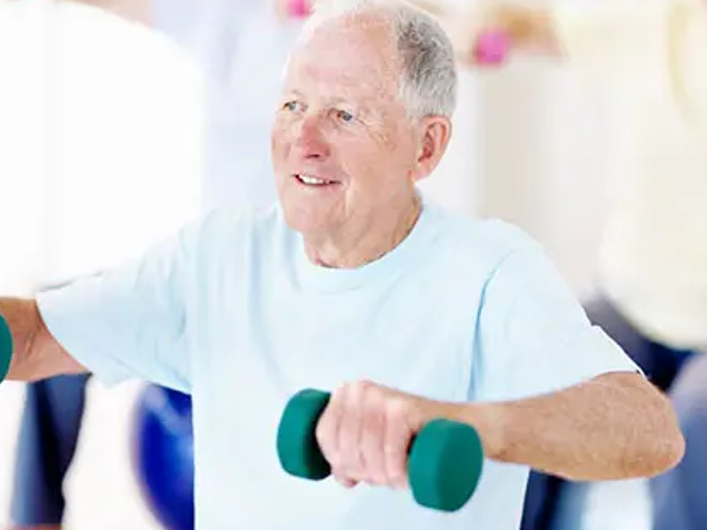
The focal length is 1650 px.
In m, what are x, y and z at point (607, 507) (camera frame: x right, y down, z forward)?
(0.40, 0.38, 2.60)

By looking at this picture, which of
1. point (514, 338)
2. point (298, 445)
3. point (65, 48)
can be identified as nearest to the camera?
point (298, 445)

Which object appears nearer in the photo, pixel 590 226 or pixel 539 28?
pixel 539 28

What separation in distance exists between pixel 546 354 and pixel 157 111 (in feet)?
13.8

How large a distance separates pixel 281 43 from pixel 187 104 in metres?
2.56

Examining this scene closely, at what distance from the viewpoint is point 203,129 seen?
2995mm

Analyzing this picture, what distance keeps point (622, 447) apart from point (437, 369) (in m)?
0.24

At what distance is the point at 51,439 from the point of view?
3116 mm

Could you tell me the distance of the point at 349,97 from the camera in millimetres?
1530

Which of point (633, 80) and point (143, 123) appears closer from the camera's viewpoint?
point (633, 80)

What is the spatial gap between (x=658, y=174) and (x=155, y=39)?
9.52ft

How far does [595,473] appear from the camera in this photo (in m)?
1.35

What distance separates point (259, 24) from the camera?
2.98m

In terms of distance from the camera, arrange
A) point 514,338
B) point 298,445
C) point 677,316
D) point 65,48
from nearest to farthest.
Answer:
1. point 298,445
2. point 514,338
3. point 677,316
4. point 65,48

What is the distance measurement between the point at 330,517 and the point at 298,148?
35 centimetres

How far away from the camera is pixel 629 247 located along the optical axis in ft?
9.53

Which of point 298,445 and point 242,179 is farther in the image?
point 242,179

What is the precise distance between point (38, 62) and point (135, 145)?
42cm

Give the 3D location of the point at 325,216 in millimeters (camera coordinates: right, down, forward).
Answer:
(-27, -46, 1560)

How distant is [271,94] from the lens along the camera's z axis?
2.93 meters

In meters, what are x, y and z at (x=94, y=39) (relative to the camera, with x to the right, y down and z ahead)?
(-0.86, -0.75, 5.47)

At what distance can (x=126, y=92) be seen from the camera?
18.0ft

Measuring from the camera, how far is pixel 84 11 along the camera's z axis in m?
5.46
